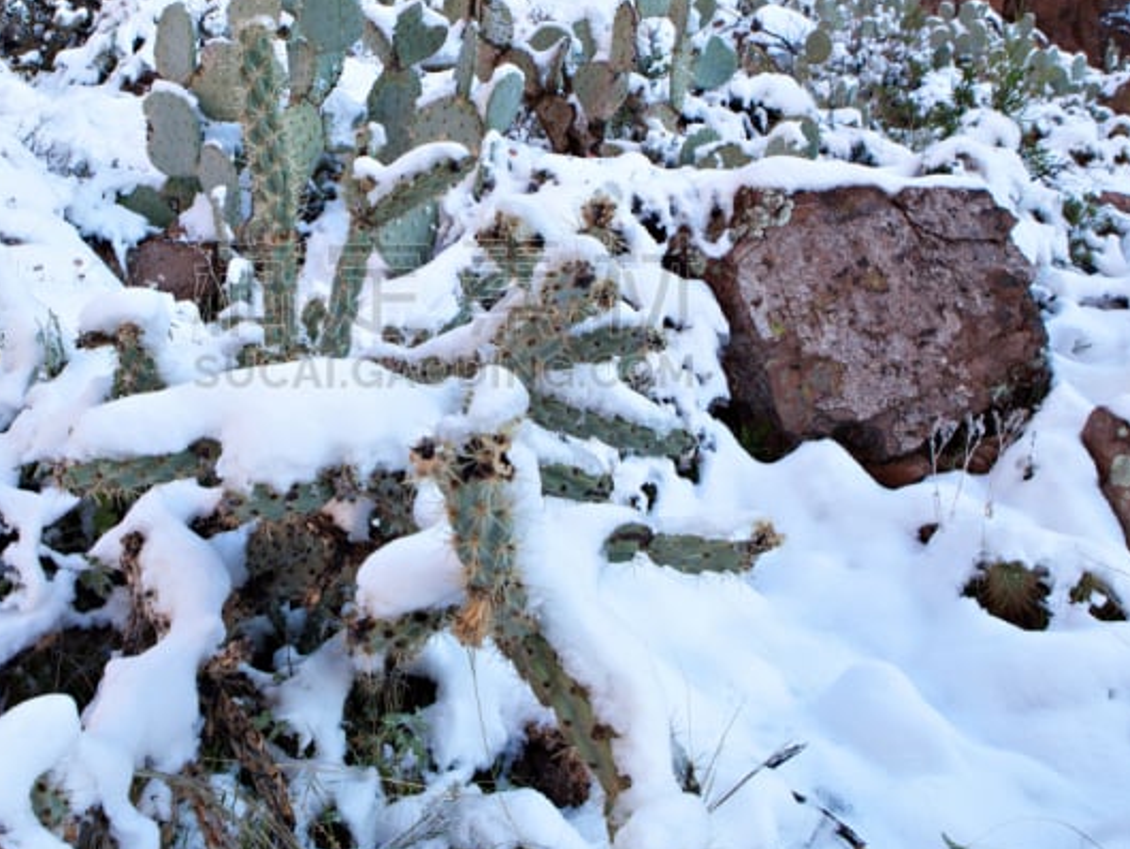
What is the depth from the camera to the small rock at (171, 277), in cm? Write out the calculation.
Edge pixels: (127, 254), (221, 297)
Actual size across the line of sight ≈ 37.8 cm
Size in the image = sqrt((221 - 127)^2 + (297 - 254)^2) = 103 px
Focal length ≈ 1000 px
Depth = focal length * actual size / size in the image = 1000 * 37.8 / 103 = 367.0 cm
